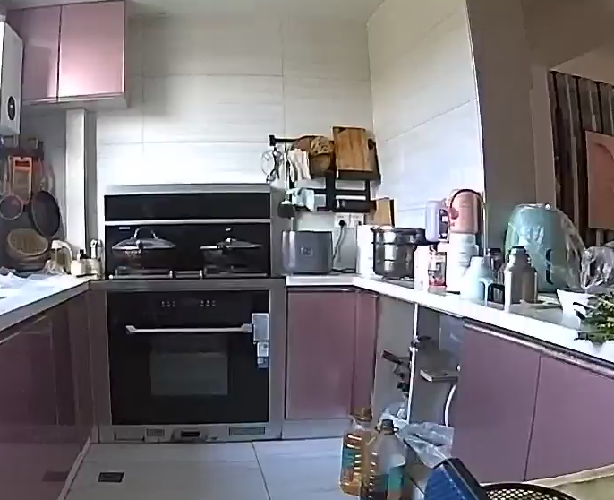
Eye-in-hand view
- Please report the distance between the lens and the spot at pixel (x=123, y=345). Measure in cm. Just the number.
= 238.1
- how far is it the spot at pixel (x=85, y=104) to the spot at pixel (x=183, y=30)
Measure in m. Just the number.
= 0.730
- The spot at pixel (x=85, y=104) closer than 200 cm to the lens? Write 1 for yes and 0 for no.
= 0
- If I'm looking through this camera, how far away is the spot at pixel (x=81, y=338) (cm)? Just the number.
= 221.0
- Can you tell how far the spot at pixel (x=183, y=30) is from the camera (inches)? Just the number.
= 116.5
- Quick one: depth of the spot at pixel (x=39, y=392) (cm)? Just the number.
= 152.5
